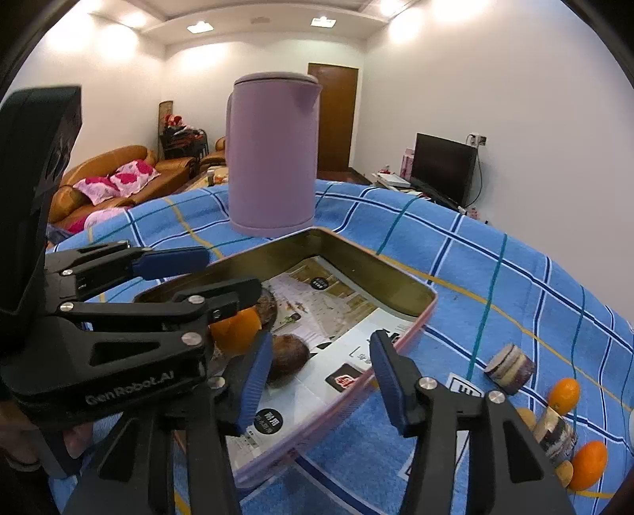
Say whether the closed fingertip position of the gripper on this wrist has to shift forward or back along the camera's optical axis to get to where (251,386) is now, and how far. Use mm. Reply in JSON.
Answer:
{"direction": "back", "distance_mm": 50}

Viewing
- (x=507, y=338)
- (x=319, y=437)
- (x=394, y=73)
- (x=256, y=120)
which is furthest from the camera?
(x=394, y=73)

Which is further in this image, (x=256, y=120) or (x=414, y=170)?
(x=414, y=170)

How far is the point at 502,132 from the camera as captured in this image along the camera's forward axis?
3.420ft

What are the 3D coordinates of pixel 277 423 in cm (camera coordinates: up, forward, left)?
(-9.4, 13.0, 2.7)

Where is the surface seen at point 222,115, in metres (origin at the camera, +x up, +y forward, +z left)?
(2.659, 3.236, 1.633)

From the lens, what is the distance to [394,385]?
7.8 cm

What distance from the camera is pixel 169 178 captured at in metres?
2.213

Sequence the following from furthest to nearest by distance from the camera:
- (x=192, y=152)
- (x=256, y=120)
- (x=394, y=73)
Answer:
(x=192, y=152) > (x=394, y=73) > (x=256, y=120)

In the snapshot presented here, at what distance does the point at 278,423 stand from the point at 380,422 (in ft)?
0.219

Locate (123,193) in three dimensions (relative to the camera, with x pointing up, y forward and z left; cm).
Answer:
(74.7, 164.3, 185.3)

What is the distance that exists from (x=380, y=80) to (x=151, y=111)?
145.99 inches

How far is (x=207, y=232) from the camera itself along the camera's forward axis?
0.328m

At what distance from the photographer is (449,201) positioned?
1.524 meters

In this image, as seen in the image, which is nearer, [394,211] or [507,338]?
[507,338]

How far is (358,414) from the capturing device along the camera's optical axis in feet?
0.465

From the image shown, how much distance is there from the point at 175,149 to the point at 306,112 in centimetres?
395.7

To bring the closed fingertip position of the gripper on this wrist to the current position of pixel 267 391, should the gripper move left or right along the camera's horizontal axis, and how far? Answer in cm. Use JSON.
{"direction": "left", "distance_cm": 3.7}

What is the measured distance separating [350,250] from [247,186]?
169mm

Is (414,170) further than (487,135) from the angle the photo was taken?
Yes

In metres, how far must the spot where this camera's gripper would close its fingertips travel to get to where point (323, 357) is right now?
0.055

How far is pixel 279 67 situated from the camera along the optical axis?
2935 mm

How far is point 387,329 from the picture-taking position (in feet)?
0.658

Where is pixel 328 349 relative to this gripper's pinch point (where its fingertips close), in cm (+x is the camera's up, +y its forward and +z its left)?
(-2.3, 5.4, -0.5)

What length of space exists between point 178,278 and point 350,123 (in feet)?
14.540

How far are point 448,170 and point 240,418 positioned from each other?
1.916 m

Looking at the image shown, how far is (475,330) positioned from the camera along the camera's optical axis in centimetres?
20.5
